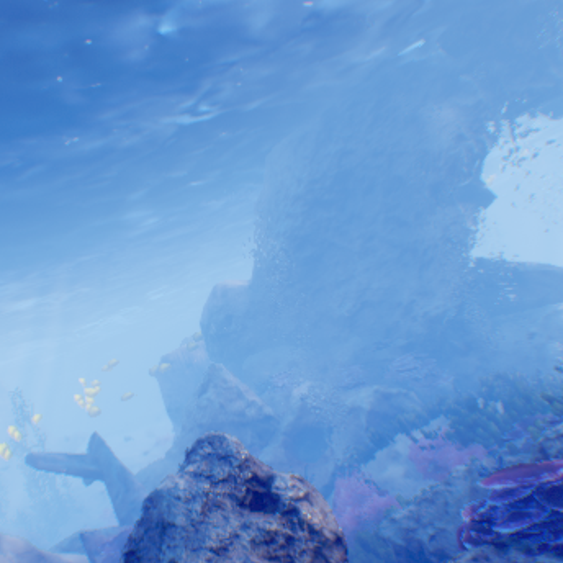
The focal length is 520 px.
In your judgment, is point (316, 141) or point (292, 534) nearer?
point (292, 534)

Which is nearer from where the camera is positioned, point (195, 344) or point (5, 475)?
point (195, 344)

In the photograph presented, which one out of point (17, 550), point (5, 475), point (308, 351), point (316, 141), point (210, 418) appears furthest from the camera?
point (5, 475)

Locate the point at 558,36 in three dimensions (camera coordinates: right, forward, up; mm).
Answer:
(8502, 18261, 7526)

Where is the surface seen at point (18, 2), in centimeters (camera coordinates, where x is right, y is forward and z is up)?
(-477, 935, 499)

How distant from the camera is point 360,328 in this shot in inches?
836

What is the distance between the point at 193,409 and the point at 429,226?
10.8 m

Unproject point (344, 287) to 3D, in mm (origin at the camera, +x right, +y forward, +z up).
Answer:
(2401, 21502, -330)

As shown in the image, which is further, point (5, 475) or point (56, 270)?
point (5, 475)

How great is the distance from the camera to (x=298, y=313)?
2240cm

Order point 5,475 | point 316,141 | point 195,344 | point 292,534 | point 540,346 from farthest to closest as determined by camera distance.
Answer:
1. point 5,475
2. point 195,344
3. point 316,141
4. point 540,346
5. point 292,534

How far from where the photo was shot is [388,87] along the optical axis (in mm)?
19858

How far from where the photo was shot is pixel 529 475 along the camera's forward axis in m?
5.29

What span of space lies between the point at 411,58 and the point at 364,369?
11191 millimetres

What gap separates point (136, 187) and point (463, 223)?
40.6 ft

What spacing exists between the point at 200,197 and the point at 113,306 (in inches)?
1068

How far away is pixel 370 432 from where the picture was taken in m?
15.1

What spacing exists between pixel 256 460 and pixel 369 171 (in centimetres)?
1664

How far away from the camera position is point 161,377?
2644cm

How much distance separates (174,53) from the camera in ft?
42.5

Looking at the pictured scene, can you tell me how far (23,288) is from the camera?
95.0 feet

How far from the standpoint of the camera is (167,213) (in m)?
25.7

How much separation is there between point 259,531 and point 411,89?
59.3 feet
